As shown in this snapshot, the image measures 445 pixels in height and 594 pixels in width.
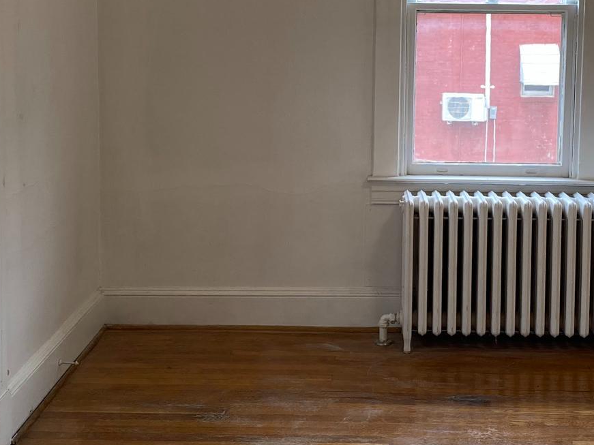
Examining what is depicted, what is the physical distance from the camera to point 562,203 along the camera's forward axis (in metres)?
4.33

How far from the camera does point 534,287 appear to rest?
4.43m

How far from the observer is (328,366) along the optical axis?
4359 millimetres

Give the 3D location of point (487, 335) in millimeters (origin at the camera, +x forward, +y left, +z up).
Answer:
(4630, -960, -563)

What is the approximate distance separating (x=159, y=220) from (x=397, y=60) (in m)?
1.44

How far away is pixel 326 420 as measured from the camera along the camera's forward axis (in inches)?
150

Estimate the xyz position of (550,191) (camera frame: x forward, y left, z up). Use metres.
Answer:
(4.53, -1.28, 0.16)

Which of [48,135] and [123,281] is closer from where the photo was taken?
[48,135]

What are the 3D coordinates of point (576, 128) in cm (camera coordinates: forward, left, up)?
(447, -140, 47)

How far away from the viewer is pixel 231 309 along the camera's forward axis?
483cm

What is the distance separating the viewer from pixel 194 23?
448 centimetres

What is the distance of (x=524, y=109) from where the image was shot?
4.52 metres

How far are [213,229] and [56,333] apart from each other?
3.03 feet

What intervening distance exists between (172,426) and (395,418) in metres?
0.88

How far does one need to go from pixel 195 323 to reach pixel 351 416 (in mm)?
1283

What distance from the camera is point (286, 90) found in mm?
4541

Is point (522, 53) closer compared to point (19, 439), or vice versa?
point (19, 439)

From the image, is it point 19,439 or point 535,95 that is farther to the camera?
point 535,95

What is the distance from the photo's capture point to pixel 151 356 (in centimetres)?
449

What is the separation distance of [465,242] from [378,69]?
3.11 ft

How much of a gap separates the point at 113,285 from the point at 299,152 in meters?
1.17
